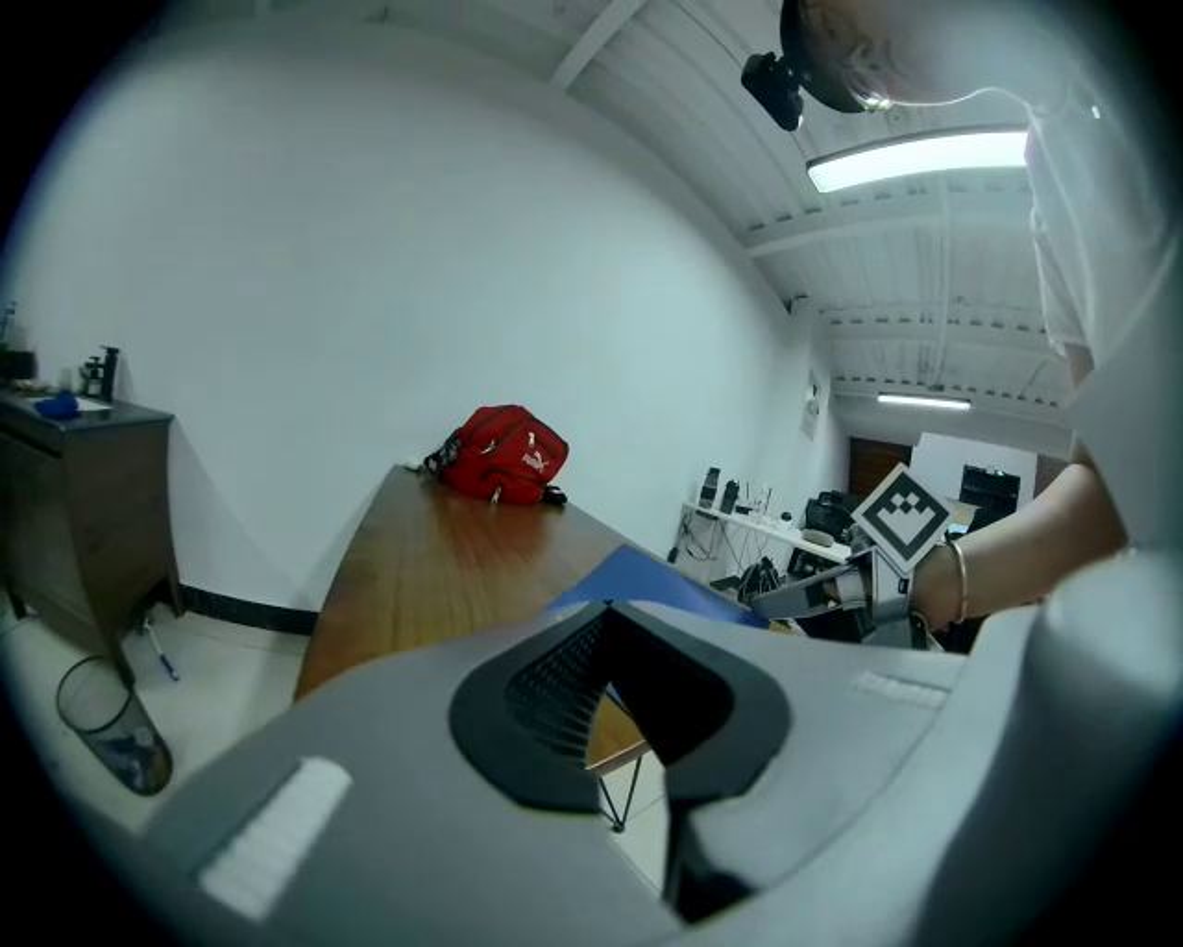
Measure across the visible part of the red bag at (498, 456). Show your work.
Physical span ~ 31.0 cm
Edges: (462, 428), (542, 490)
Apparent span = sqrt((542 - 462)**2 + (490 - 428)**2) = 101 px
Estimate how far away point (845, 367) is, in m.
2.907
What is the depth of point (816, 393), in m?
2.227
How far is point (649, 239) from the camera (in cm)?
115.9
